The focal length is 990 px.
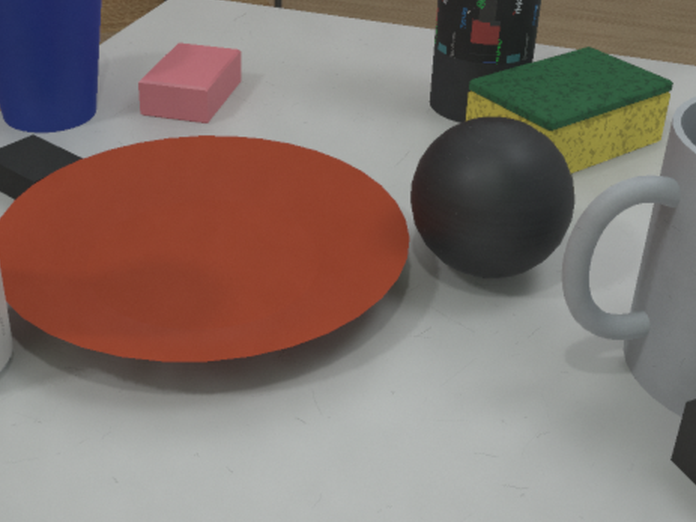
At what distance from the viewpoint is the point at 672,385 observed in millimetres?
385

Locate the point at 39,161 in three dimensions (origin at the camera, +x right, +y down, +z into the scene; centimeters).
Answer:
(-15.8, -5.1, 50.0)

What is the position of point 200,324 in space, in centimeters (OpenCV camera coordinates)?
(-6.2, 2.6, 41.6)

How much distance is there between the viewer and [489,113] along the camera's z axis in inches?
21.57

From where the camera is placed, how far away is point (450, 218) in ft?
1.382

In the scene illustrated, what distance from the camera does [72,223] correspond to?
0.467 m

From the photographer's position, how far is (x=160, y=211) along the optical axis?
0.490 meters

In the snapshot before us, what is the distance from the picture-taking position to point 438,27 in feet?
1.911

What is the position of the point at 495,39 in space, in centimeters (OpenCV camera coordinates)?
(8.4, -12.6, 56.2)

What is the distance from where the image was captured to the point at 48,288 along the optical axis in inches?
16.50

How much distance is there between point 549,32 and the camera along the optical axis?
2542mm

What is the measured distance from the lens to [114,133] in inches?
22.39
